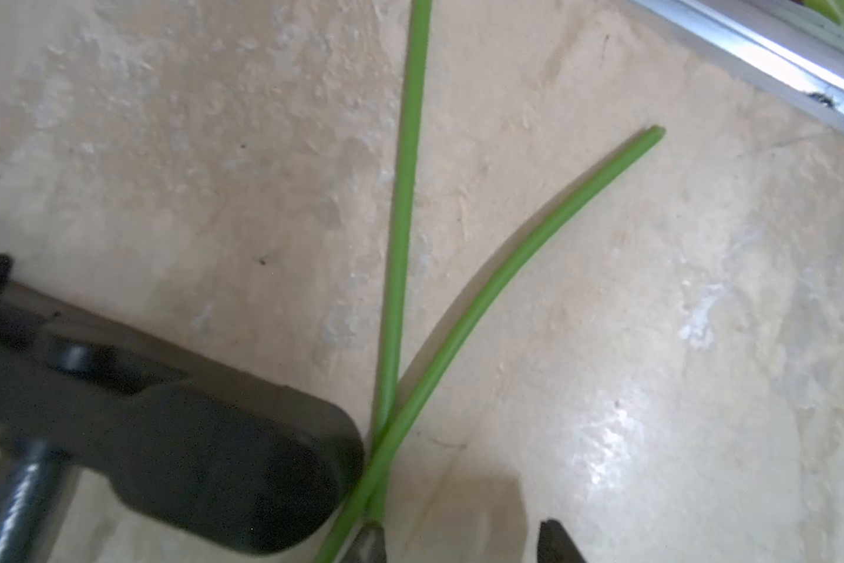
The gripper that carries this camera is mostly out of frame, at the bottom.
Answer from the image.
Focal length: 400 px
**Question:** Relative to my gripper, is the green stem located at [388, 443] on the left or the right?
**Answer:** left

